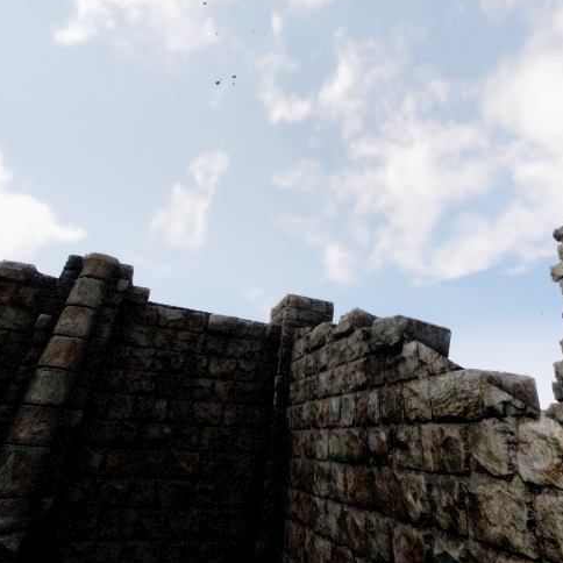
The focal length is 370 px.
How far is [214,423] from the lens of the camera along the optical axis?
8.15 metres

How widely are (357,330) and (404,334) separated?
1265 millimetres

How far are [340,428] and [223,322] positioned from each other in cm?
392

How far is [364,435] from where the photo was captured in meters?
5.24

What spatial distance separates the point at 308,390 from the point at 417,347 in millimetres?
3341

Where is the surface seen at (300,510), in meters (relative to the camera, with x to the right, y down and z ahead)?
(0.34, 3.82, 6.62)

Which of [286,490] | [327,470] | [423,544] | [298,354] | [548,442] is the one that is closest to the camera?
[548,442]

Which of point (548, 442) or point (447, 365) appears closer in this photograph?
point (548, 442)

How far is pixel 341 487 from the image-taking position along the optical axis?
5531mm

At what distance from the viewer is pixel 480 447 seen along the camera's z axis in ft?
11.4

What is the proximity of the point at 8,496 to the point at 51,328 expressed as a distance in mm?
2753

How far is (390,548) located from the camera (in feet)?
14.1

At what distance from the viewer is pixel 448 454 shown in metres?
3.80

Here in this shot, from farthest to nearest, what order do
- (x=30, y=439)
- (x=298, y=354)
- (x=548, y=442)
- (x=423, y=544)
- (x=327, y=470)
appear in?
(x=298, y=354)
(x=30, y=439)
(x=327, y=470)
(x=423, y=544)
(x=548, y=442)

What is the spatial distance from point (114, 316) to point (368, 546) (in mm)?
6104

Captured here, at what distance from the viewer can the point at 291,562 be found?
6.52m

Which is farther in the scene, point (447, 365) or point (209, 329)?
point (209, 329)

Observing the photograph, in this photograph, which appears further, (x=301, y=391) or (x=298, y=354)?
(x=298, y=354)

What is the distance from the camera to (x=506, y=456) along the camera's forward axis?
3210 millimetres

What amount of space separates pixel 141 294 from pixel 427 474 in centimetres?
670

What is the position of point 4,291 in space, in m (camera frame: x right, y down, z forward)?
(-5.59, 0.17, 7.74)

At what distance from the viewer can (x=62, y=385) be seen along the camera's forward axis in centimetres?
703

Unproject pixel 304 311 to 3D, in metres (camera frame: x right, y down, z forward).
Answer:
(0.59, 0.72, 9.44)
